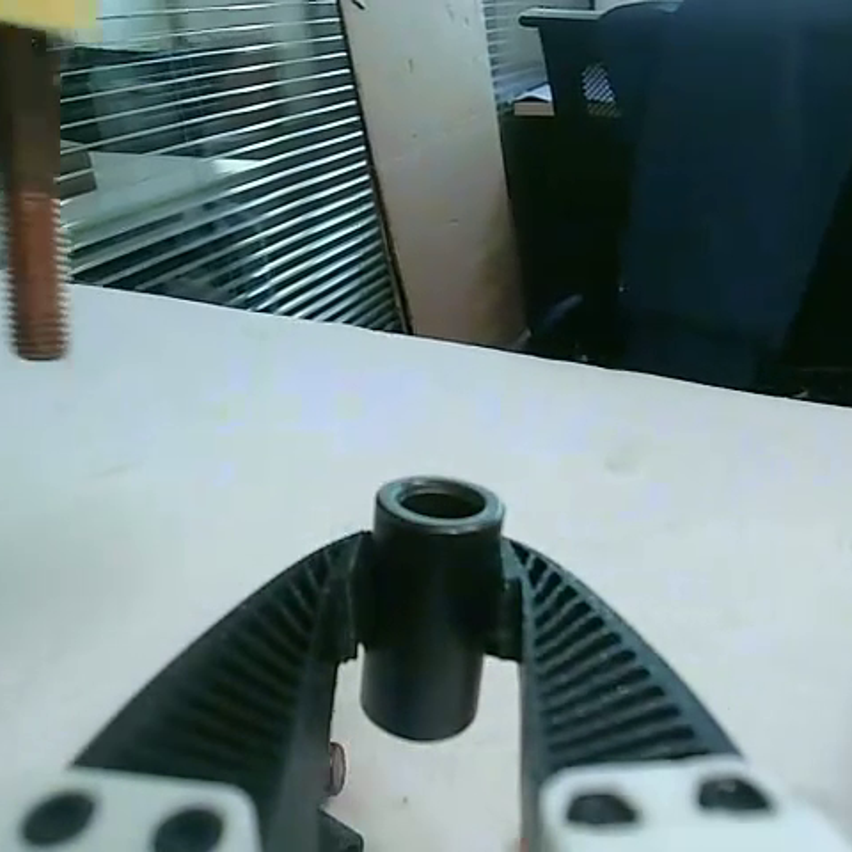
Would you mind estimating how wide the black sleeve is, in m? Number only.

0.02

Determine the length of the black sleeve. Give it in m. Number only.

0.04

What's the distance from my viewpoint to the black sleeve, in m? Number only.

0.12

